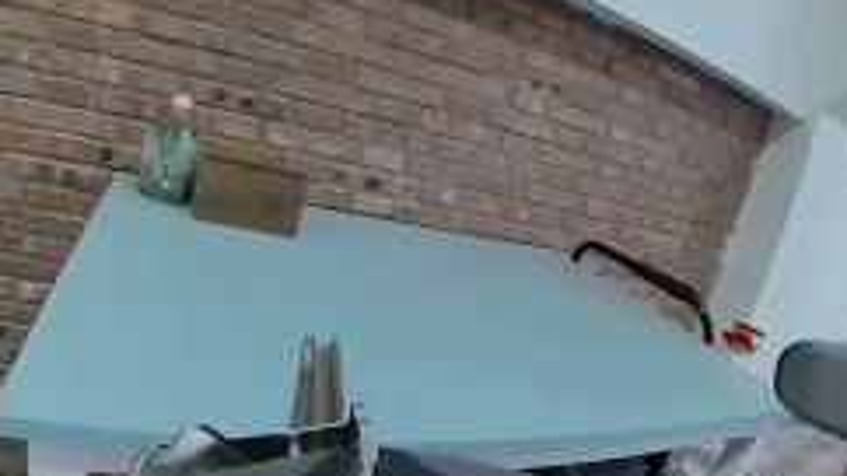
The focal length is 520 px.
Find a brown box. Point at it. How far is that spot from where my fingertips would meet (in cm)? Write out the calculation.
Where the fingertips would meet: pixel (399, 433), depth ~ 11.0 cm
Brown box: pixel (236, 194), depth ~ 90.9 cm
Forward = object depth - fingertip depth = 90.9 - 11.0 = 79.9 cm
Right of the fingertips ~ -23.1 cm
Down from the fingertips ~ -4.8 cm
Distance = sqrt(forward**2 + right**2 + down**2) = sqrt(79.9**2 + (-23.1)**2 + (-4.8)**2) = 83.3 cm
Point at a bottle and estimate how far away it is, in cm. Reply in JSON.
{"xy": [173, 145], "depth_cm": 91.6}
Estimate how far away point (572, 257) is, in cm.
142.6
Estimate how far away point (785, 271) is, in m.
1.669
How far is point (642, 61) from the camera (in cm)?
142.6
